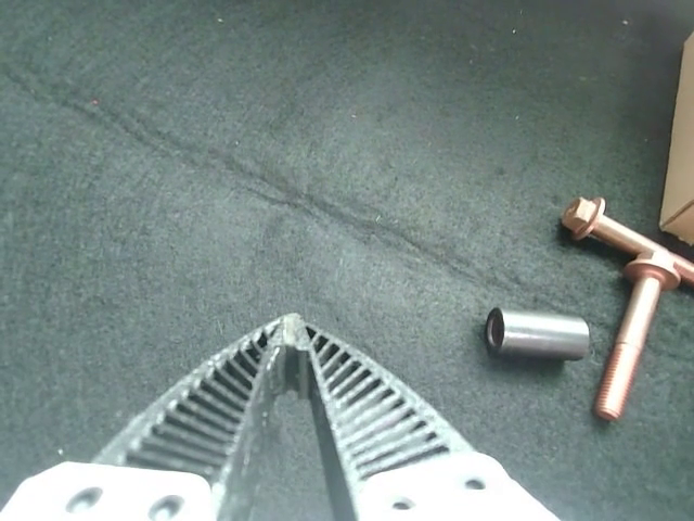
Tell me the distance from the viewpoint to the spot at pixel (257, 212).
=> 20.5 centimetres
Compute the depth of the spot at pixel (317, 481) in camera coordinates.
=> 16.2 centimetres
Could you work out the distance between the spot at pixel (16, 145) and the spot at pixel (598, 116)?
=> 27.5 centimetres
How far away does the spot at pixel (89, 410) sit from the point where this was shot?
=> 16.3 centimetres
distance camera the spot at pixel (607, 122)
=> 25.5 centimetres
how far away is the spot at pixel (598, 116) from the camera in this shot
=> 25.6 centimetres
